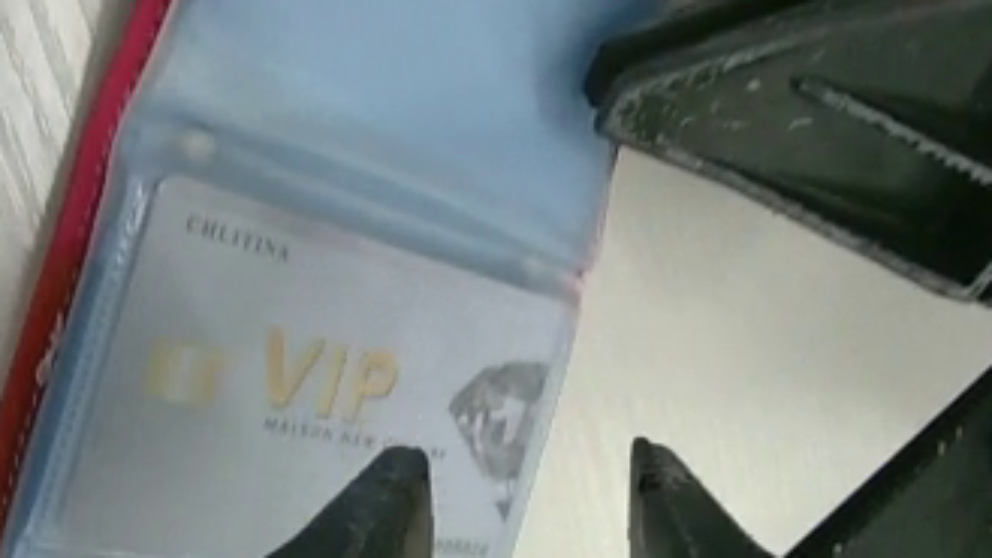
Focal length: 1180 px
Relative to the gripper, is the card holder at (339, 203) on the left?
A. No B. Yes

B.

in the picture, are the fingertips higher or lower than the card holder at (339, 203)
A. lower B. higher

A.

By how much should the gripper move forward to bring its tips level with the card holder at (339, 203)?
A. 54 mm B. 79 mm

A.

